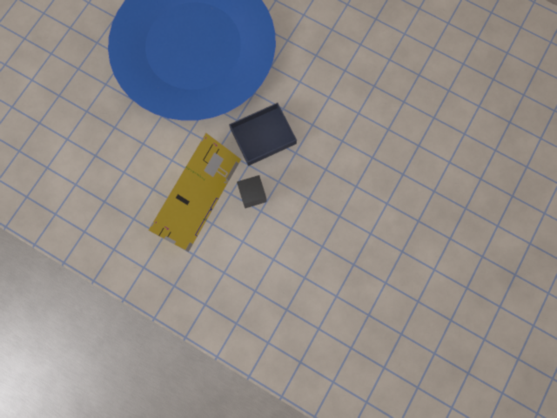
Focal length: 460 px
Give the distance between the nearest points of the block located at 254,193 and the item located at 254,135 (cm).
2.7

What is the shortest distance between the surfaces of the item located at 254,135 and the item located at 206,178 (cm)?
0.4

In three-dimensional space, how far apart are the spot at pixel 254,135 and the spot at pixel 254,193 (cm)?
10.4

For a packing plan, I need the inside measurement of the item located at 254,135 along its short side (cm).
6.3

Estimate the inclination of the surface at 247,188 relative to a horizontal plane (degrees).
0

